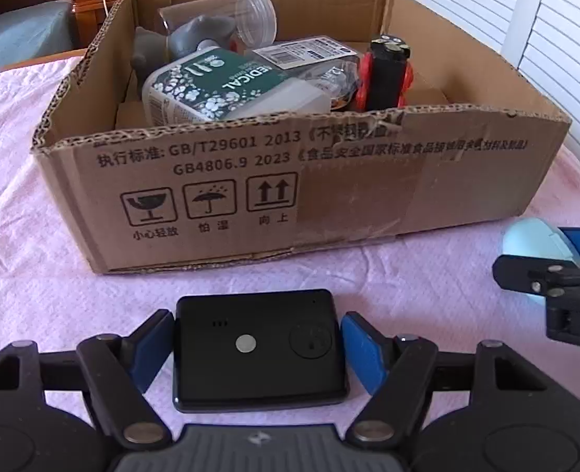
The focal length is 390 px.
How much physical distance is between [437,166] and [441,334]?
0.249 ft

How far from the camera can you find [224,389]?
0.430 feet

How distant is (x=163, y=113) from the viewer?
0.605ft

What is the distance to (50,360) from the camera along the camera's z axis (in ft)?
0.268

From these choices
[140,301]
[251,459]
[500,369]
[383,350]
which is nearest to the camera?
[251,459]

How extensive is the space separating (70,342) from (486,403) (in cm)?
15.8

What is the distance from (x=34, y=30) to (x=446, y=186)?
82.4cm

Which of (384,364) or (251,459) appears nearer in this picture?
(251,459)

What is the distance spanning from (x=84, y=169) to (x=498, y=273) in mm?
193

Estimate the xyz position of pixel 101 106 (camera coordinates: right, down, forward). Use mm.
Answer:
(-103, -71, 189)

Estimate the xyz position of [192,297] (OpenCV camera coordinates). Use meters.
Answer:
(-0.039, 0.025, 0.152)

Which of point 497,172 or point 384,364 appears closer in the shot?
point 384,364

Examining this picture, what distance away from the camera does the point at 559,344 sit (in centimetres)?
16.6

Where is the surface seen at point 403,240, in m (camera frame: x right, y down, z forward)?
(0.060, 0.003, 0.202)

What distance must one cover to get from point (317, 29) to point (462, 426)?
1.183 feet

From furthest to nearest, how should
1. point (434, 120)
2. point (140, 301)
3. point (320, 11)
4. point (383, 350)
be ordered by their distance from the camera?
point (320, 11)
point (140, 301)
point (434, 120)
point (383, 350)

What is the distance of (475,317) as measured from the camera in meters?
0.175

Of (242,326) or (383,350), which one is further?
(242,326)

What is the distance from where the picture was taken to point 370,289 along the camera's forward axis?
0.181 m

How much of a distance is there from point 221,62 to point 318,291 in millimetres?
130

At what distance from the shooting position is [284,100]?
0.572ft

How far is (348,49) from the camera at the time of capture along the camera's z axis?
0.305m

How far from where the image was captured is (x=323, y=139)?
0.454 feet
